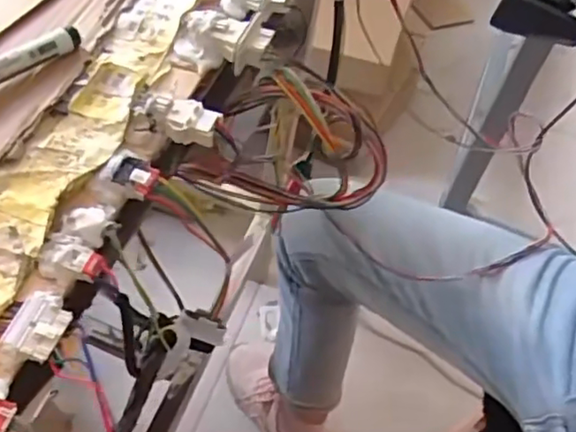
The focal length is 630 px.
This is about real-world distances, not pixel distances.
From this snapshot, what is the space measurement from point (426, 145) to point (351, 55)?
364 mm

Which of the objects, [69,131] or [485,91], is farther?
[485,91]

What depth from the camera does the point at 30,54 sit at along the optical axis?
38.3cm

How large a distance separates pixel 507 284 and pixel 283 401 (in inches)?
17.50

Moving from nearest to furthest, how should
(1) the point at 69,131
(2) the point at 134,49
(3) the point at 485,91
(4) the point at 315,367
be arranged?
(1) the point at 69,131 → (2) the point at 134,49 → (4) the point at 315,367 → (3) the point at 485,91

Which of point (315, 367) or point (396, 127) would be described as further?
point (396, 127)

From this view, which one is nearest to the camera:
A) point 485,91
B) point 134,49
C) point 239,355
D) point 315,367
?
point 134,49

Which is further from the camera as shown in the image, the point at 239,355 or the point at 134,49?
the point at 239,355

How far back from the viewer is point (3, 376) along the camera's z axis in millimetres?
294

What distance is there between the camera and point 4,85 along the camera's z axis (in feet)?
1.25

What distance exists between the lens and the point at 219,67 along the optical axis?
0.43 meters

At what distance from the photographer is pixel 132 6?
17.44 inches

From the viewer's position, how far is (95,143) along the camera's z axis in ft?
1.22

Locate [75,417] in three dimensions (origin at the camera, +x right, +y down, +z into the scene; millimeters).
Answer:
(-342, 323, 1000)

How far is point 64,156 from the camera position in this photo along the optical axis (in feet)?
1.19

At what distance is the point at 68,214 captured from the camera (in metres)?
0.34

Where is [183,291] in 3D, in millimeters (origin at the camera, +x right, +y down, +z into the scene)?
(-156, 112, 927)

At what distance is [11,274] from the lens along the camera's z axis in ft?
1.05

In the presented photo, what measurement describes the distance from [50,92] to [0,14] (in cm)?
10.6

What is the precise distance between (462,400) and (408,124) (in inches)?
23.06

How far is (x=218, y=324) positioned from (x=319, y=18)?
1.037 feet

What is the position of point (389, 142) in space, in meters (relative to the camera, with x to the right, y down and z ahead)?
(0.222, -0.163, 1.401)

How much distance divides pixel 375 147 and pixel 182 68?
0.14 meters
